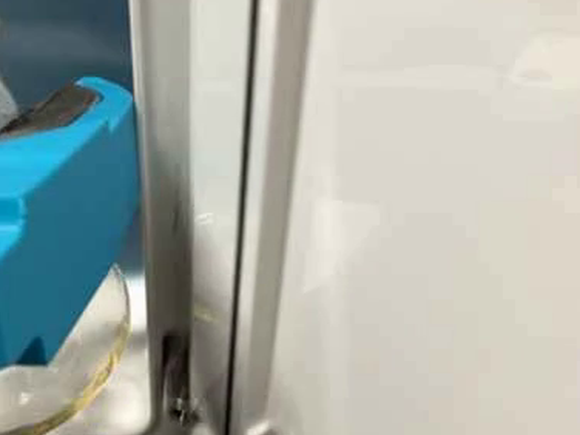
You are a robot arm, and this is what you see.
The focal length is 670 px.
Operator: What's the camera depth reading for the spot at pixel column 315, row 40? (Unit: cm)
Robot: 12.0 cm
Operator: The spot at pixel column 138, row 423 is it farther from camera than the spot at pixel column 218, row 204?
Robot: yes
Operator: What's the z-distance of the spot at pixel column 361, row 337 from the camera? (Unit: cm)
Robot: 13.1 cm
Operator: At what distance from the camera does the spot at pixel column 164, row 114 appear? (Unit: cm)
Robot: 17.3 cm
